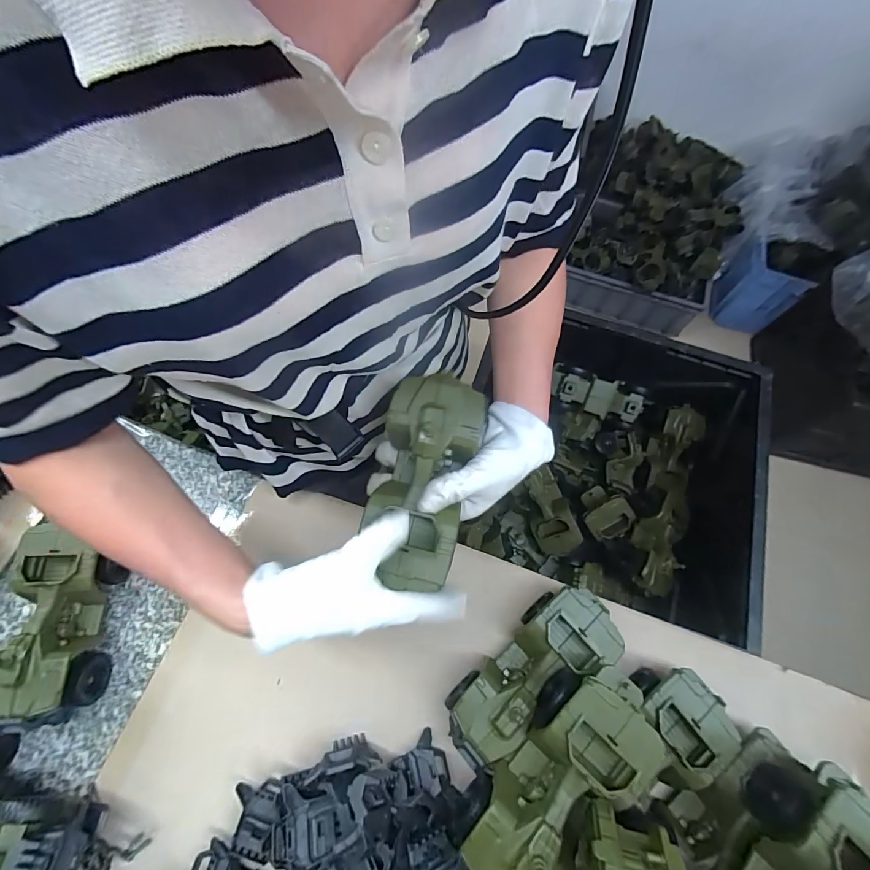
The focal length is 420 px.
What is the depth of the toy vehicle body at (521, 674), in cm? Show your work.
Edges: (453, 742), (606, 608)
True size ~ 20.4 cm
Size in pixels = sqrt((606 - 453)**2 + (742 - 608)**2) = 203 px
Distance = focal length * true size / size in pixels = 420 * 20.4 / 203 = 42.2 cm
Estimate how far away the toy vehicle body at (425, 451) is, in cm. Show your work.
Edges: (449, 375), (395, 591)
True size ~ 19.0 cm
Size in pixels = sqrt((449 - 395)**2 + (591 - 375)**2) = 223 px
Distance = focal length * true size / size in pixels = 420 * 19.0 / 223 = 35.8 cm
